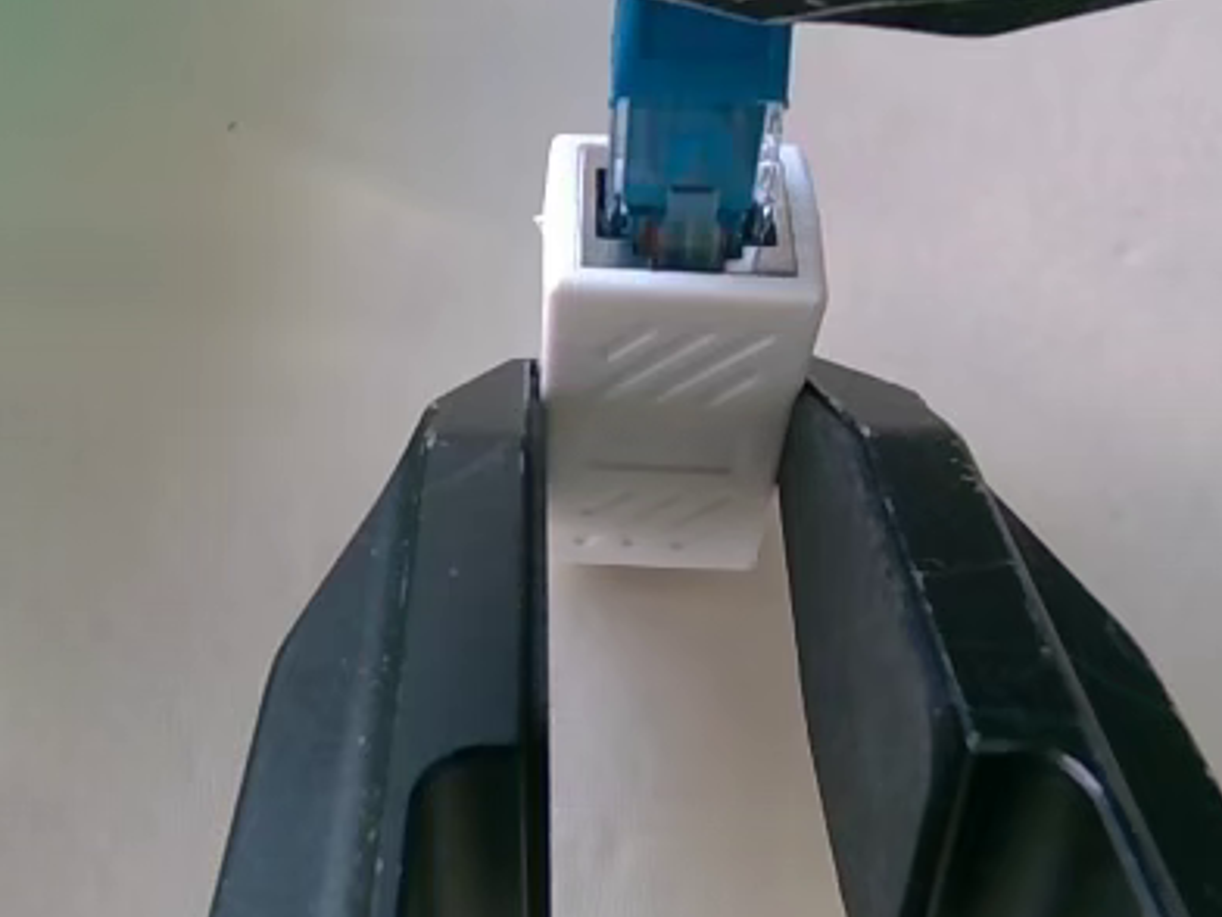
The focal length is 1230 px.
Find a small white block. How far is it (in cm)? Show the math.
Position in the image: (671, 378)
Endpoints: (544, 351), (812, 357)
Span in the image = sqrt((812 - 544)**2 + (357 - 351)**2) = 268 px
Real span ~ 1.9 cm
Distance from the camera = focal length * real span / span in the image = 1230 * 1.9 / 268 = 8.7 cm
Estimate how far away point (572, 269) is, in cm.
8.5
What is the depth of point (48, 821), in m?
0.103
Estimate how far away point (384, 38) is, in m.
0.142
